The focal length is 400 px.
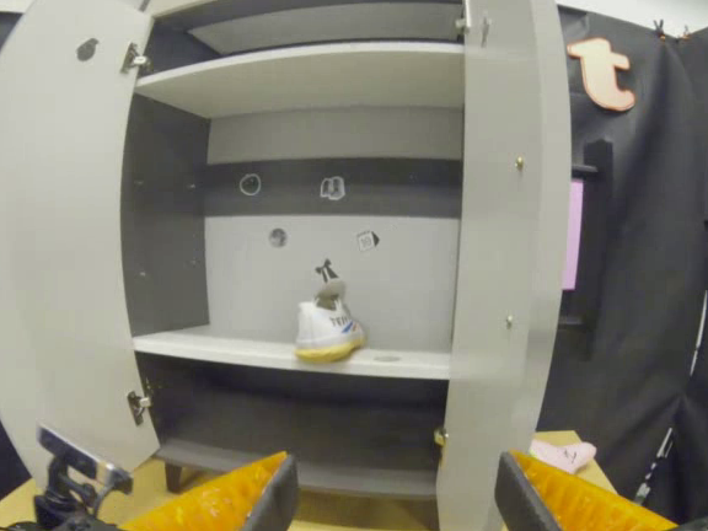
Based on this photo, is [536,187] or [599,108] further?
[599,108]

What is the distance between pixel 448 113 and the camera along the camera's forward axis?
678 millimetres

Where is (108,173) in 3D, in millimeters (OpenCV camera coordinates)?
(-347, -156, 462)

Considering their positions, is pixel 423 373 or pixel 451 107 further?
pixel 451 107

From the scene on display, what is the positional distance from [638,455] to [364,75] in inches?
52.90

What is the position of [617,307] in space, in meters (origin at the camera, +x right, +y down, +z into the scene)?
(0.676, 0.107, 0.840)

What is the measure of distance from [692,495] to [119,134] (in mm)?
1644

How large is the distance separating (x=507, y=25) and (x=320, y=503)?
75.6 cm

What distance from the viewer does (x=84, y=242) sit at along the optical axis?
42.5 centimetres

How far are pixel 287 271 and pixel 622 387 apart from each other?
94.5 cm

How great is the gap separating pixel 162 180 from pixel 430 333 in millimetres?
590

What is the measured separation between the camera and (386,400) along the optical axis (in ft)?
2.420

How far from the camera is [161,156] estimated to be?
0.595 meters

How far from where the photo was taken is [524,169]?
7.63 inches

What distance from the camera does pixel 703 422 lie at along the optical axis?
0.674 m

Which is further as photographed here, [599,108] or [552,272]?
[599,108]

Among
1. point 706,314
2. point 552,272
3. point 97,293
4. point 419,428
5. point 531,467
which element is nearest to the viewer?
point 531,467

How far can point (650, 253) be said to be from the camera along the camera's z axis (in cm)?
80.8

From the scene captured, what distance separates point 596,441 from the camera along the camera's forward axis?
87.3cm

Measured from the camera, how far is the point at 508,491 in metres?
0.113

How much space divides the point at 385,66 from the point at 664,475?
4.753 feet

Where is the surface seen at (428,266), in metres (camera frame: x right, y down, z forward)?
(0.137, 0.000, 0.717)

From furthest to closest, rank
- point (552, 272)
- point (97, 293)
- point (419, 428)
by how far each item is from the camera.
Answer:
point (419, 428), point (97, 293), point (552, 272)
